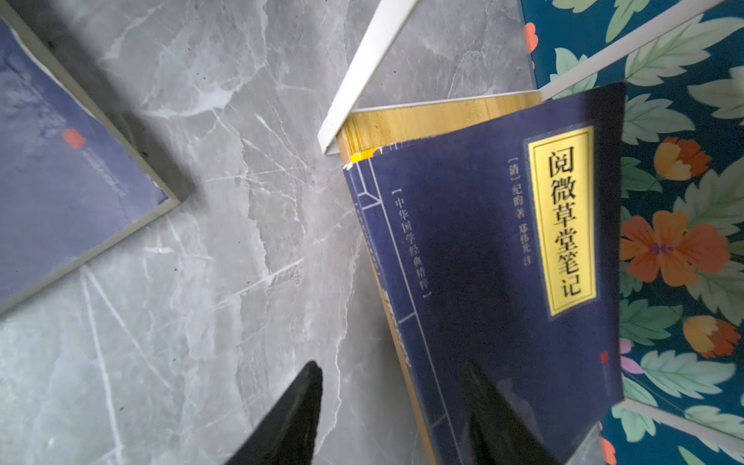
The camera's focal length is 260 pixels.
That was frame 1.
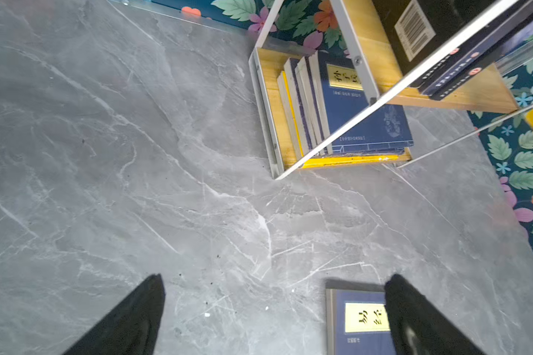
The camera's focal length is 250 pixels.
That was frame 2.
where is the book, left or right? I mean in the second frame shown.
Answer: Right
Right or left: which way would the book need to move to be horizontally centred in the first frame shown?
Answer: Left
